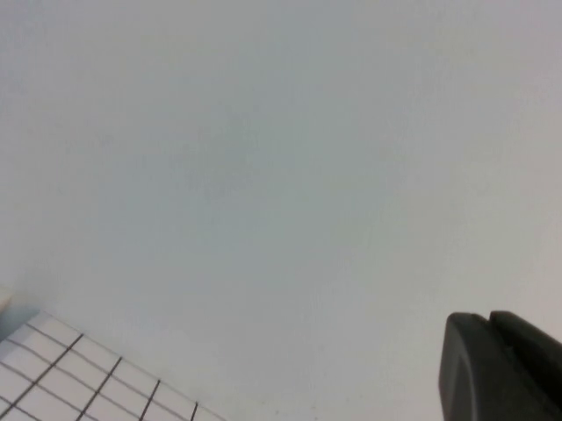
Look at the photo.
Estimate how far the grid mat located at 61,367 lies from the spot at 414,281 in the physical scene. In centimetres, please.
That's roughly 34 centimetres.
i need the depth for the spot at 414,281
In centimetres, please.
Looks like 50 centimetres.
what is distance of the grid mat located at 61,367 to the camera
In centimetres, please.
About 51 centimetres from the camera.
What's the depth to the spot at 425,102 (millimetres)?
Looks like 437 millimetres.
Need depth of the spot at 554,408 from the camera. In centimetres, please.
Looks like 7 centimetres.
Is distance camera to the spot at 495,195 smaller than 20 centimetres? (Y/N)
N
